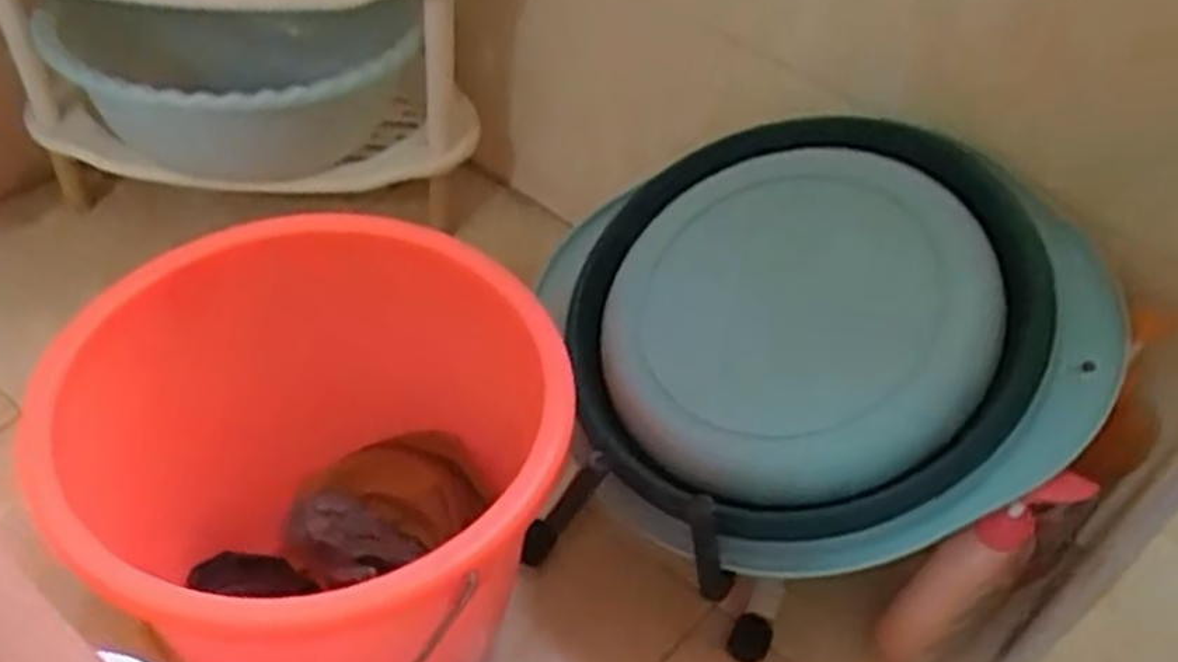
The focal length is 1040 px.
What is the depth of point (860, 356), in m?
0.714
